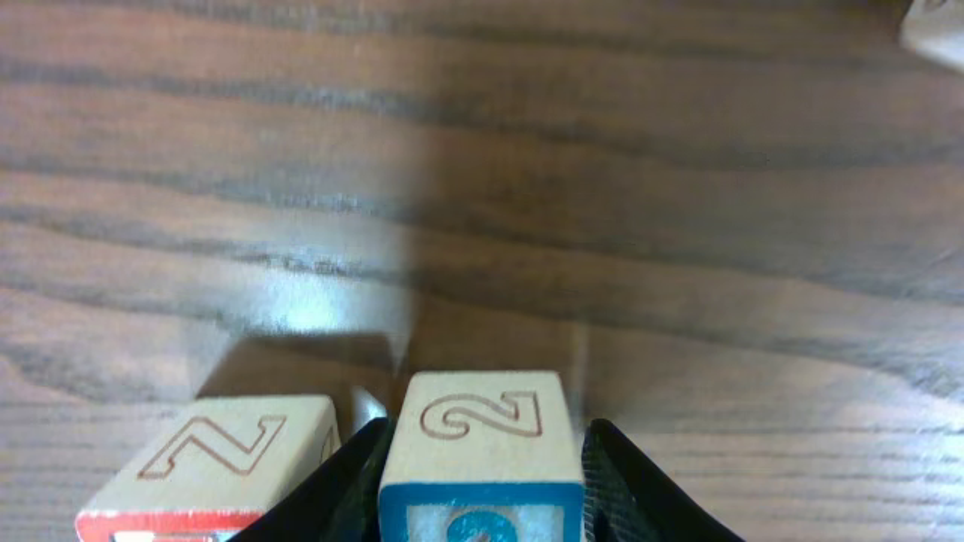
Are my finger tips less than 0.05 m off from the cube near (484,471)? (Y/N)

Y

